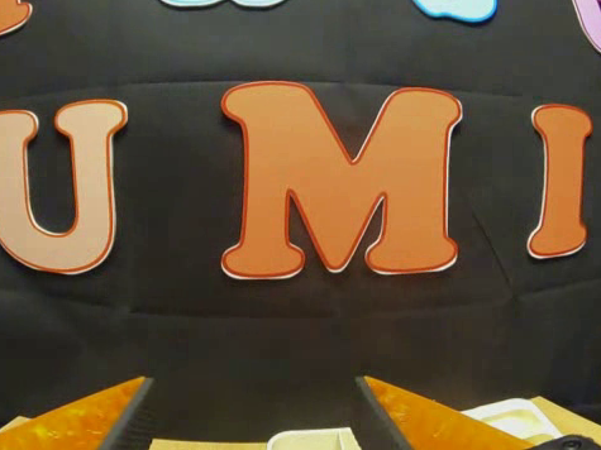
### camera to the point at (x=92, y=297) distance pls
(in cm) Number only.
60.2

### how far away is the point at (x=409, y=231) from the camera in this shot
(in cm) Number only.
60.9

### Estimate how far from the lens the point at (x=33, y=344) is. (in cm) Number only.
60.8

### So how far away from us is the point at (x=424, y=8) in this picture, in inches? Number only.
22.7

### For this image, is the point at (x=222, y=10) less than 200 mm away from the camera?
no

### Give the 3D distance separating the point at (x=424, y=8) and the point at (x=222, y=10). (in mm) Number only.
344

